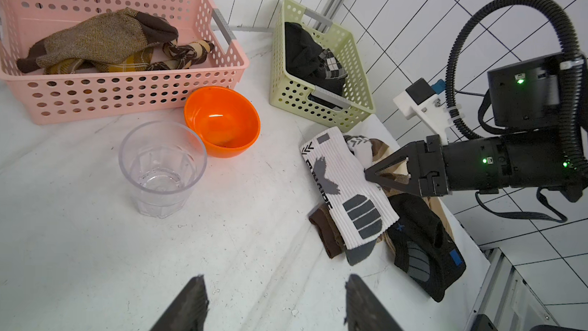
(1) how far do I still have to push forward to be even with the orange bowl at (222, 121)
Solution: 306 mm.
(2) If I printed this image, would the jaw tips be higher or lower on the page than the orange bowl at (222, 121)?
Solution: Lower.
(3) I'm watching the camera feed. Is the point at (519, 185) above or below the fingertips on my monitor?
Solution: Above.
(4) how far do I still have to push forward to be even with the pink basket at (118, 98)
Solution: 254 mm.
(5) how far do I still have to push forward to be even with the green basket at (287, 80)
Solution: 379 mm.
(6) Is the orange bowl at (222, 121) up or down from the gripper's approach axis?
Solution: Down.
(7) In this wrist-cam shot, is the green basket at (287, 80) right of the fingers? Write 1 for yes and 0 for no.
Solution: 1
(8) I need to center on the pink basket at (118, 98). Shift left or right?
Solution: Left.
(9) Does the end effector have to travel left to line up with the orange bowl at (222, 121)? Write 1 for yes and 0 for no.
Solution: 1
